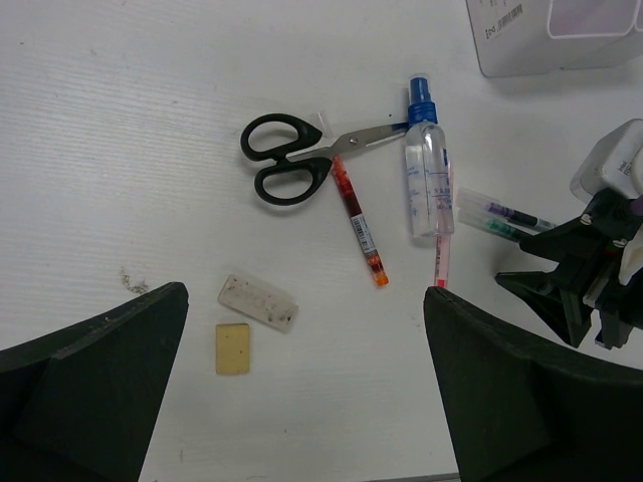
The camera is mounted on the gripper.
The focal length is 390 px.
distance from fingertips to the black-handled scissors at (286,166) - 14.6 cm
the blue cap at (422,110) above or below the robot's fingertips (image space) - above
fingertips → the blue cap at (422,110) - 22.1 cm
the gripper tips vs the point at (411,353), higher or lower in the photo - higher
